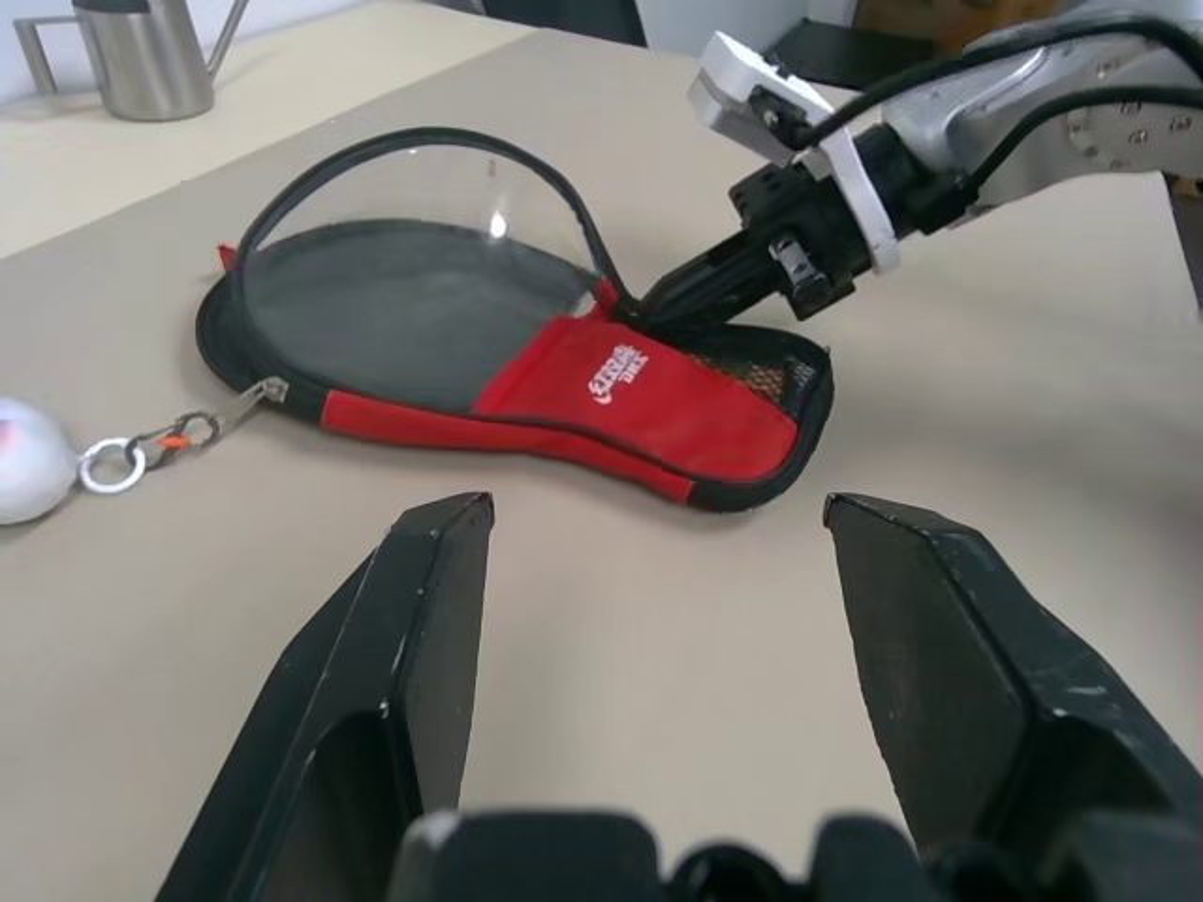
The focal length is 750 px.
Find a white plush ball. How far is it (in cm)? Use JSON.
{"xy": [40, 465], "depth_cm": 25.6}
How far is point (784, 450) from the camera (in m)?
0.282
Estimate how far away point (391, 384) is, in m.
0.304
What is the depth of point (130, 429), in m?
0.297
